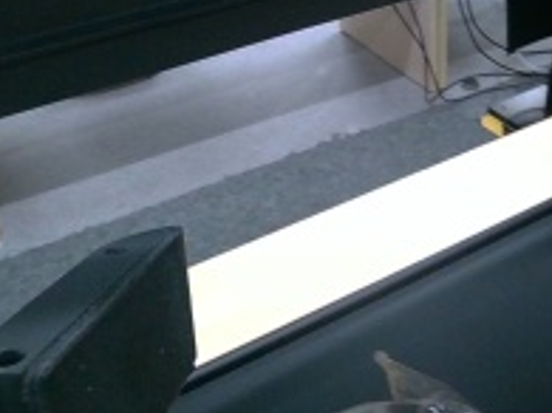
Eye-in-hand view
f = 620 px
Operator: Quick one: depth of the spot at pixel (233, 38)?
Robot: About 0.195 m
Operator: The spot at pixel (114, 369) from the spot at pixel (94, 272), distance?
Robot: About 0.014 m
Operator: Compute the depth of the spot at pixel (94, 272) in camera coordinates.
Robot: About 0.086 m
